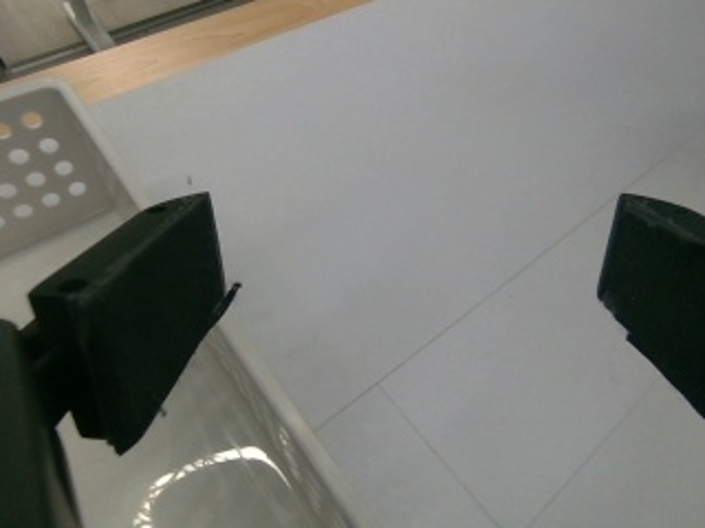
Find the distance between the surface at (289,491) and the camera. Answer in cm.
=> ~21.0cm
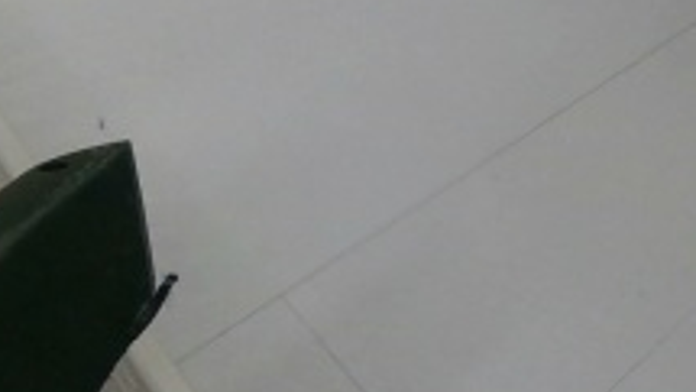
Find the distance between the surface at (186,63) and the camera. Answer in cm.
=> ~30.0cm
